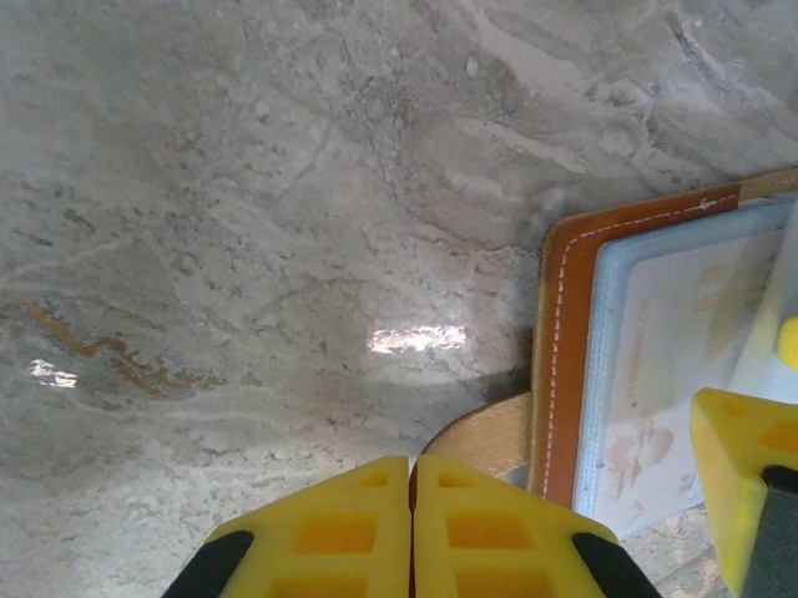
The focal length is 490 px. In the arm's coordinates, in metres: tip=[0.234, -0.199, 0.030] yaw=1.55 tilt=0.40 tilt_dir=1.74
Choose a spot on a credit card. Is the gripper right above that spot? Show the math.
Credit card: pixel (673, 363)
Spot straight below the gripper: (378, 427)
Offset right in the image ≈ 0.075 m
Offset up in the image ≈ 0.007 m
Image right, in the arm's axes = (cos(yaw), sin(yaw)) = (cos(1.55), sin(1.55)) = (0.021, 1.000)
Image up, in the arm's axes = (-sin(yaw), cos(yaw)) = (-1.000, 0.021)
Move = offset right × image right + offset up × image up = 0.075 × (0.021, 1.000) + 0.007 × (-1.000, 0.021) = (-0.005, 0.075) m
Target = tip + move = (0.234, -0.199) + (-0.005, 0.075) = (0.229, -0.124) m
Distance to move = √((-0.005)² + 0.075²) = 0.075 m
Lined up (within 0.02 m)? 0.075 ≥ 0.02, so no
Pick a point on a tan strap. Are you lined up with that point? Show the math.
Tan strap: pixel (491, 436)
Spot straight below the gripper: (378, 427)
Offset right in the image ≈ 0.027 m
Offset up in the image ≈ -0.006 m
Image right, in the arm's axes = (cos(yaw), sin(yaw)) = (cos(1.55), sin(1.55)) = (0.021, 1.000)
Image up, in the arm's axes = (-sin(yaw), cos(yaw)) = (-1.000, 0.021)
Move = offset right × image right + offset up × image up = 0.027 × (0.021, 1.000) + (-0.006) × (-1.000, 0.021) = (0.007, 0.027) m
Target = tip + move = (0.234, -0.199) + (0.007, 0.027) = (0.241, -0.172) m
Distance to move = √(0.007² + 0.027²) = 0.028 m
Lined up (within 0.02 m)? 0.028 ≥ 0.02, so no
